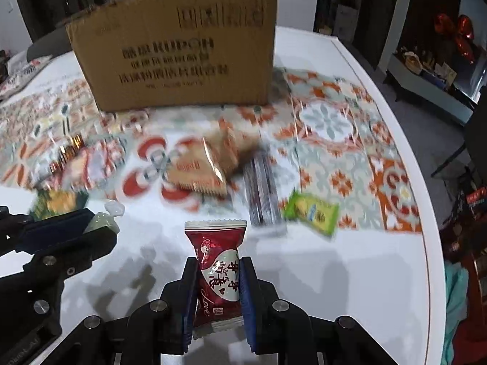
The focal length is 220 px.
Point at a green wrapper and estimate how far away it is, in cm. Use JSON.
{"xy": [308, 208], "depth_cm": 17.8}
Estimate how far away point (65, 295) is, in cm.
16.2
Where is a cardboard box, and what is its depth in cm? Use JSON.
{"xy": [198, 42], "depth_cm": 18.6}
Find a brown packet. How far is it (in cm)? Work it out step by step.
Position in the image: (204, 169)
Endpoints: (192, 190), (230, 131)
Size in the image = √((230 − 192)² + (190 − 131)²) = 70 px
Real size ≈ 6.1 cm
Distance from the camera = focal length × real size / size in the image = 220 × 6.1 / 70 = 19.2 cm
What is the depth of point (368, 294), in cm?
15.0
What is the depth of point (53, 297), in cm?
6.6
